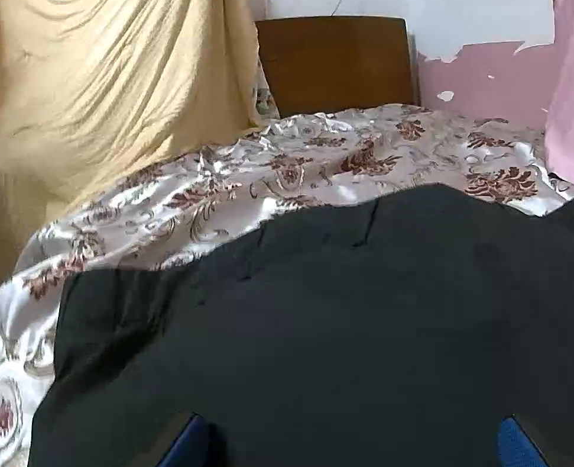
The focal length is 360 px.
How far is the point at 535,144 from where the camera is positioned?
0.772m

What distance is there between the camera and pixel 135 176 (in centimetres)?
83.2

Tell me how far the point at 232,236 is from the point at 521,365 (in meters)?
0.458

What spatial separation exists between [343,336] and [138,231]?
490mm

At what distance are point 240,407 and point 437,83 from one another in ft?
5.853

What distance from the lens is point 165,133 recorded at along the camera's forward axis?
104.0 centimetres

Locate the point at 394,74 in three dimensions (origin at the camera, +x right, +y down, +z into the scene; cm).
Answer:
(48.0, -80.5, 162.1)

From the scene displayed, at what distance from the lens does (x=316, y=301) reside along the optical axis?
0.518 feet

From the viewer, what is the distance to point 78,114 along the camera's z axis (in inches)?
38.51

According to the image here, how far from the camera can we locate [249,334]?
0.145 metres

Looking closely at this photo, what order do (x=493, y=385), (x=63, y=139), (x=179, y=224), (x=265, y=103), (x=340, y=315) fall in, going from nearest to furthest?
1. (x=493, y=385)
2. (x=340, y=315)
3. (x=179, y=224)
4. (x=63, y=139)
5. (x=265, y=103)

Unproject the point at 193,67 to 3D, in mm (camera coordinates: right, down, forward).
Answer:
(-334, -572, 1127)

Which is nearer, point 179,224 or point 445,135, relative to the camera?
point 179,224

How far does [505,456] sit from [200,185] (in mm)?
697

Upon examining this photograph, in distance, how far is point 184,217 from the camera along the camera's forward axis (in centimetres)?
53.2

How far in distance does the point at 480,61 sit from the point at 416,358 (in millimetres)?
1519

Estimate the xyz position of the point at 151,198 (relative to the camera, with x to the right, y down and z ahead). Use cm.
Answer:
(-26.5, -7.7, 67.8)

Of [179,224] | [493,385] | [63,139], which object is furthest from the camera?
[63,139]

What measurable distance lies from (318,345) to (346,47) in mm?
1698

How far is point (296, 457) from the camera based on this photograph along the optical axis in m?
0.097

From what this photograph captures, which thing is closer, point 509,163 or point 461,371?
point 461,371

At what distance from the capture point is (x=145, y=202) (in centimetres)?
66.1

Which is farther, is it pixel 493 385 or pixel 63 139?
pixel 63 139
